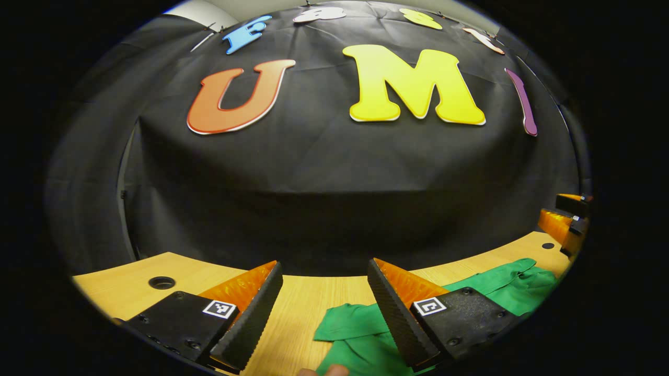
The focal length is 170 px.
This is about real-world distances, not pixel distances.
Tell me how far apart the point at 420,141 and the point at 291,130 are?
0.293m

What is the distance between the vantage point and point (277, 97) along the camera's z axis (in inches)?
13.43

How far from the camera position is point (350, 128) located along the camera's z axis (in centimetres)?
34.0

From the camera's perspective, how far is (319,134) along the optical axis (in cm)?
33.7

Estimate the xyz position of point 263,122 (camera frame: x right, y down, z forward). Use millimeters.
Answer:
(-163, -178, 338)

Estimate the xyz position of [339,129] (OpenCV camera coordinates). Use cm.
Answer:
(1.3, -14.9, 33.9)

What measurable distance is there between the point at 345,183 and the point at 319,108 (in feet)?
0.667

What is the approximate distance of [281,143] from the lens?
0.338m

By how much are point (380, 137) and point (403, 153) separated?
0.210 ft

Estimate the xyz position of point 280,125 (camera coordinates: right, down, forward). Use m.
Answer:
(-0.120, -0.165, 0.338)

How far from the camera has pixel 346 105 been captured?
34.3 centimetres

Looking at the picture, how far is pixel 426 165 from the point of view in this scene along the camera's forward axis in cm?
33.7

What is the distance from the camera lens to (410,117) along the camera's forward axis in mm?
337

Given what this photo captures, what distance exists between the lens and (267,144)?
33.7cm

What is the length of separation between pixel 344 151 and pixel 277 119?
178 mm

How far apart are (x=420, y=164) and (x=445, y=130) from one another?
136 millimetres

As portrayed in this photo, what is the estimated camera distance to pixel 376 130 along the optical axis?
0.339 m

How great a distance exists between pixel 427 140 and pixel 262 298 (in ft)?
1.396
